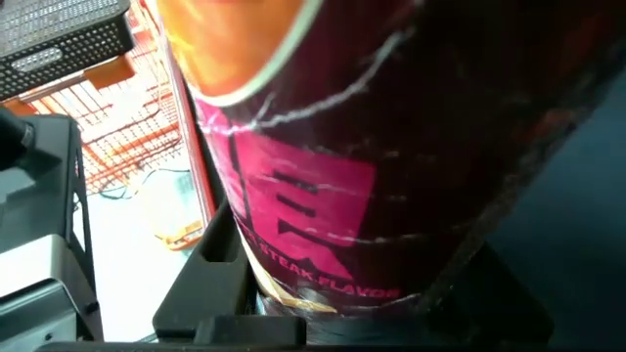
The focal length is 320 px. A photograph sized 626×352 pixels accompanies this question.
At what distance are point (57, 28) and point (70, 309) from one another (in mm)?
475

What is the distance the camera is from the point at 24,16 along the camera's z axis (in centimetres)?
56.5

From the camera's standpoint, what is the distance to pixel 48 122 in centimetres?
42.1

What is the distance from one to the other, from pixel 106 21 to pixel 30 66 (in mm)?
147

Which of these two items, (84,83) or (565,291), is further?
(84,83)

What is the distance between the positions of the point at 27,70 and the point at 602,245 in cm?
76.7

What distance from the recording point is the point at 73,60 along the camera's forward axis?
1.829 ft

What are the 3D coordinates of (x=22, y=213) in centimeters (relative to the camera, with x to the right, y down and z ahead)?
(-31.3, 4.4, 34.4)

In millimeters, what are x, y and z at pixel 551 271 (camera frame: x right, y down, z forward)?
(133, 55, 178)

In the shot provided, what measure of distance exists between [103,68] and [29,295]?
44.3 centimetres

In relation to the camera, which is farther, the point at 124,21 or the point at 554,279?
the point at 124,21

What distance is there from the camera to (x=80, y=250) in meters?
0.343

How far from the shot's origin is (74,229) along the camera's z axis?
349 millimetres

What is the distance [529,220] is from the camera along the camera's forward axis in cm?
19.5

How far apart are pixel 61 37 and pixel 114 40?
0.250ft

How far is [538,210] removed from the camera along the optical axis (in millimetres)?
197

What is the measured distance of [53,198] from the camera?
35.5 cm

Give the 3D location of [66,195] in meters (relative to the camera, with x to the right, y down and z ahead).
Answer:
(-0.279, 0.025, 0.361)

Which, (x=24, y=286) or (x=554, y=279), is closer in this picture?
(x=554, y=279)

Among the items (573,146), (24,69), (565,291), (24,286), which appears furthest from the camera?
(24,69)

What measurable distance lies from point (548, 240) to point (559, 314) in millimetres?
41

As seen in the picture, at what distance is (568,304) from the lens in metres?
0.168

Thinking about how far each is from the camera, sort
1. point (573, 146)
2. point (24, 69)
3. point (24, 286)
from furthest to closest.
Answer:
point (24, 69)
point (24, 286)
point (573, 146)
